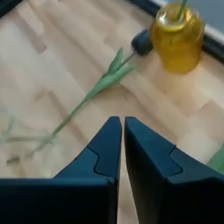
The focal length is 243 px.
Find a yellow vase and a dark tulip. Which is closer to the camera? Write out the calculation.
Yellow vase: at (178, 38), depth ≈ 30.6 cm
Dark tulip: at (142, 41), depth ≈ 39.1 cm
Depths: 30.6 < 39.1
Answer: yellow vase
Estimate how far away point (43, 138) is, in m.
0.404
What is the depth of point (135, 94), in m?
0.385
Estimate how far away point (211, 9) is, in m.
1.433
